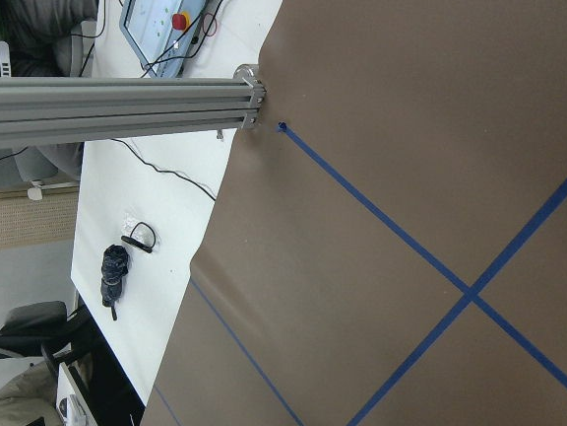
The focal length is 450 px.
Compute the depth of the surface at column 87, row 290 in camera coordinates. Give it in m. A rough figure will do.
1.62
Compute the depth of the surface at column 372, row 48 in camera coordinates. Give it in m. A rough figure will do.
0.51
Compute the depth of the surface at column 145, row 168 in camera coordinates. Give it in m. A rough figure will do.
1.14
Compute the depth of the surface at column 548, row 376 in camera coordinates. Give it in m. A rough figure will do.
0.44
Compute the depth of the surface at column 300, row 274 in camera coordinates. Give it in m. A rough figure will do.
0.67
Compute the depth of the surface at column 407, row 263 in camera coordinates. Give it in m. A rough figure will do.
0.53
